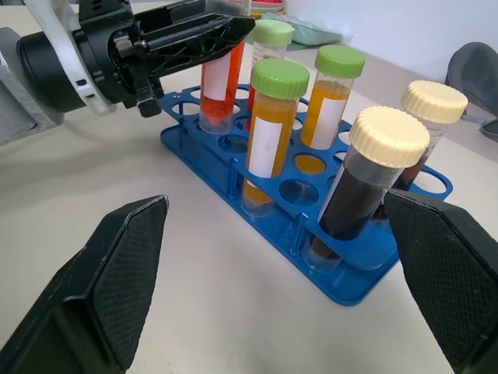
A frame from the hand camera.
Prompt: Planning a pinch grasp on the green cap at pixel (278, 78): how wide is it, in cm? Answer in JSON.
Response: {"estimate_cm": 3.4}

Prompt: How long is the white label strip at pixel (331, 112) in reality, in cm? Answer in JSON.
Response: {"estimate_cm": 4.1}

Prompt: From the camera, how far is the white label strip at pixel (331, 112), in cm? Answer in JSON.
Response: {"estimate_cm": 23.9}

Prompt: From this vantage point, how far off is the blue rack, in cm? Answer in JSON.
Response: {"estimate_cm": 24.9}

